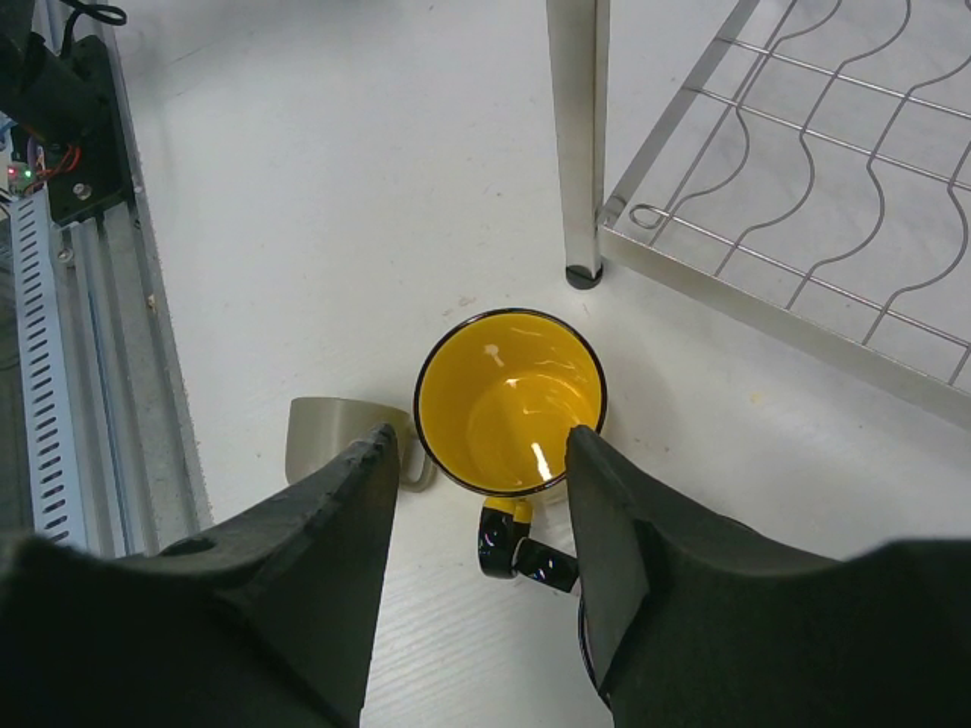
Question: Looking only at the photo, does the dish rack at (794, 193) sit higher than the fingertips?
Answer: yes

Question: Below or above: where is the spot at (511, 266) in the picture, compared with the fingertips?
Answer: above

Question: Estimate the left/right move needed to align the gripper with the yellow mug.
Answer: 0.6 in to the right

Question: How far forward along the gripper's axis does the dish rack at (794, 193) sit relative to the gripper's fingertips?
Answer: about 9.1 in

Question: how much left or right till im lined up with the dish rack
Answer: 7.5 in to the right

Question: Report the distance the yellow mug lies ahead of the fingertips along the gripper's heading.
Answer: about 5.3 in

